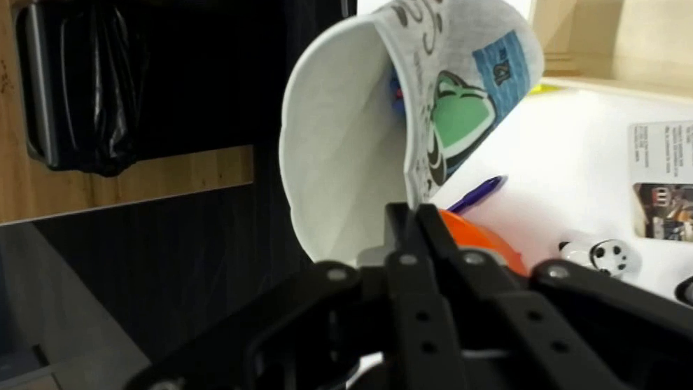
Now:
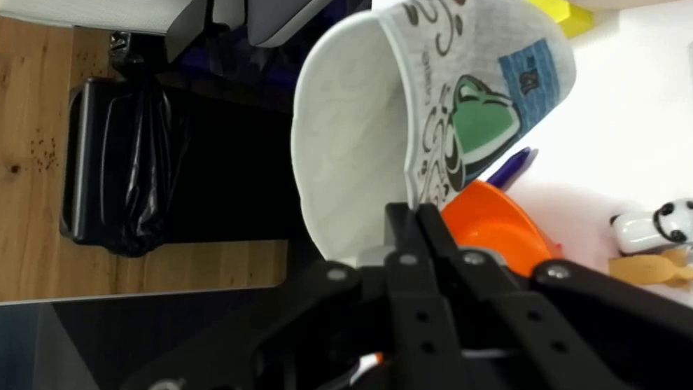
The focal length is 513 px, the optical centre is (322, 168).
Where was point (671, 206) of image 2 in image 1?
[603, 250]
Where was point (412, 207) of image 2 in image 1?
on the gripper
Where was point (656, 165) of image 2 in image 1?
[595, 210]
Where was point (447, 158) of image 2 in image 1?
moved
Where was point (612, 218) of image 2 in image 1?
[561, 244]
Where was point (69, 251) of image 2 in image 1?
[42, 172]
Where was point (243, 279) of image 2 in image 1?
[213, 180]
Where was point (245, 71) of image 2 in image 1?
out of view
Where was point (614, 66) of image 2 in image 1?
[571, 126]
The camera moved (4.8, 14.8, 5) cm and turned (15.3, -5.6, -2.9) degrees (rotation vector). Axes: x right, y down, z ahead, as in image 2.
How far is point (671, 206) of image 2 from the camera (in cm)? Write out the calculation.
Match in image 1: (603, 250)
Lens distortion: small
Without the rotation = (603, 250) rotated by (-15.3, 5.6, 2.9) degrees = (694, 430)
Disparity in y = 430 − 206 = 224 px
Pixels from centre = 430 − 168 = 262 px
Depth = (focal length × move down − pixels from centre × move ahead) ÷ disparity = (513 × 14.8 − 262 × 5) ÷ 224 = (7592.4 − 1310) ÷ 224 = 6282.4 ÷ 224 = 28.0 cm
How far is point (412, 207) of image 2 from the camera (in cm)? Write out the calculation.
Match in image 1: it moves with the camera, so can't triangulate
Depth by eye ≈ 16.1 cm
